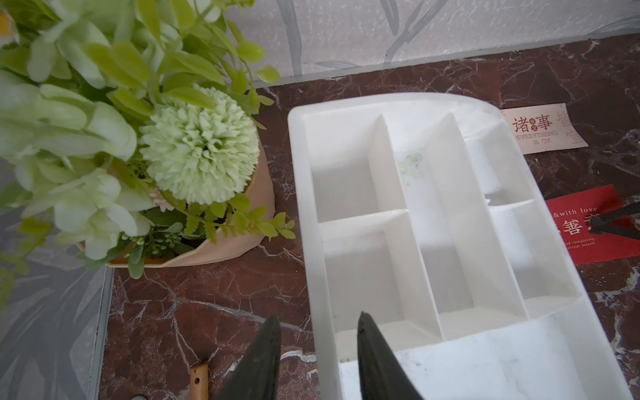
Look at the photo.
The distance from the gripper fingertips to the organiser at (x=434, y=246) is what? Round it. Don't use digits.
eleven centimetres
